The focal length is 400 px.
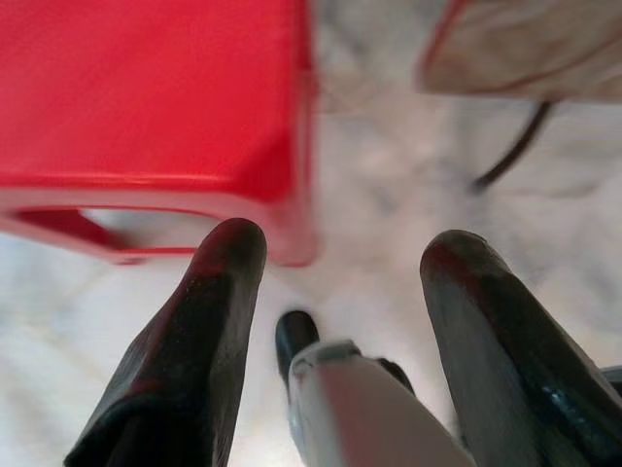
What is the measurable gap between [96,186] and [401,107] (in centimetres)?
64.5

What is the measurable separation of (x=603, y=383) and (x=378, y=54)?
822 millimetres

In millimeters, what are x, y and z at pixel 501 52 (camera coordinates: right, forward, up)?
(173, 357, 165)

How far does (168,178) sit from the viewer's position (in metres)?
0.209

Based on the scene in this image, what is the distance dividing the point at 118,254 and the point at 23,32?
347 millimetres

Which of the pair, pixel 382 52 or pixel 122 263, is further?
pixel 382 52

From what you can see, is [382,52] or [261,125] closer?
[261,125]

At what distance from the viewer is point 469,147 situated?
2.414ft

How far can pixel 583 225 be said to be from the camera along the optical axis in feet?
2.478

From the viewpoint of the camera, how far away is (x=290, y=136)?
0.220 meters

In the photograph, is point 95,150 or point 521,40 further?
point 521,40

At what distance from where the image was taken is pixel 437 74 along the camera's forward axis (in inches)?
15.83

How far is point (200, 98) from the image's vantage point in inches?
8.48

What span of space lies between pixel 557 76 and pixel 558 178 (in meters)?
0.447

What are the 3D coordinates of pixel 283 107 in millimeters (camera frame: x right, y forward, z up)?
(-16, 218, 69)

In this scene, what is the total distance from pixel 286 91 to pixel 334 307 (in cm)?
46.7

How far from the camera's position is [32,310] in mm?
600

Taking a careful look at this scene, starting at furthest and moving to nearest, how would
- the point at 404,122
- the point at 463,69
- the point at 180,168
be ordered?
the point at 404,122, the point at 463,69, the point at 180,168

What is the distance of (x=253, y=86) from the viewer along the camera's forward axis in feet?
0.714

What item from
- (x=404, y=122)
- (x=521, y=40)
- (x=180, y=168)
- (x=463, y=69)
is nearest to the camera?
(x=180, y=168)

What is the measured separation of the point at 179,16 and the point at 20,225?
246mm

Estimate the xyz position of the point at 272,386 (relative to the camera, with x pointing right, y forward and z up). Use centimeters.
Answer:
(-6.1, 62.0, -24.2)

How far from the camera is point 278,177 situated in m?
0.227
